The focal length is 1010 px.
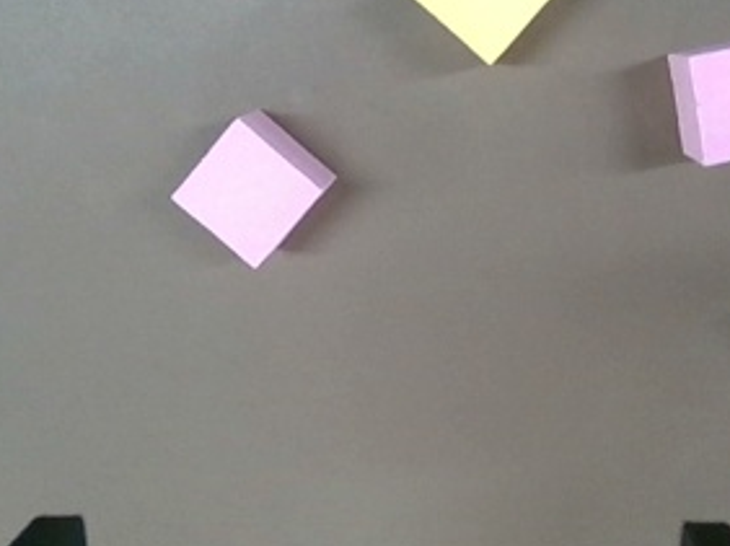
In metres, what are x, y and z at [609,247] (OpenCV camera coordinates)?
(0.149, -0.016, 0.602)

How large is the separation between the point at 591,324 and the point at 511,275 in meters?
0.059

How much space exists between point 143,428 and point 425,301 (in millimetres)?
200

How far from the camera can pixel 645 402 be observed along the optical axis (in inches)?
24.53

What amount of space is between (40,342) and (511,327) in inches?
11.69

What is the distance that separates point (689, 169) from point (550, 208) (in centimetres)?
8.7

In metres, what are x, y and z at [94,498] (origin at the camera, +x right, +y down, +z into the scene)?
(-0.174, 0.145, 0.677)

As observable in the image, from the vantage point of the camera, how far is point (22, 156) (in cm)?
62.7

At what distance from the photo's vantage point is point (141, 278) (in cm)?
63.8

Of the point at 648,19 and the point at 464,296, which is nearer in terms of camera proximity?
the point at 648,19

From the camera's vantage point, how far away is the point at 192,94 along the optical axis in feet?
1.992

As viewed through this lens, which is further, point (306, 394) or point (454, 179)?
point (306, 394)

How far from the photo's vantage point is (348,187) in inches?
24.05

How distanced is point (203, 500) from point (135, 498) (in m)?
0.044

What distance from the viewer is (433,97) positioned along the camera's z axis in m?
0.592

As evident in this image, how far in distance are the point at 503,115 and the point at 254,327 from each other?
203 millimetres

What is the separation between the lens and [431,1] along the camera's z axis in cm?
52.1

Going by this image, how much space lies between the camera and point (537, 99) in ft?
1.923

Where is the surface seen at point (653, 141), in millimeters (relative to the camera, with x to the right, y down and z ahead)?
(173, -79, 585)

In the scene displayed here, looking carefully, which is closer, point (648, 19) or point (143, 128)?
point (648, 19)

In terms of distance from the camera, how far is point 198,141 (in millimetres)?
613
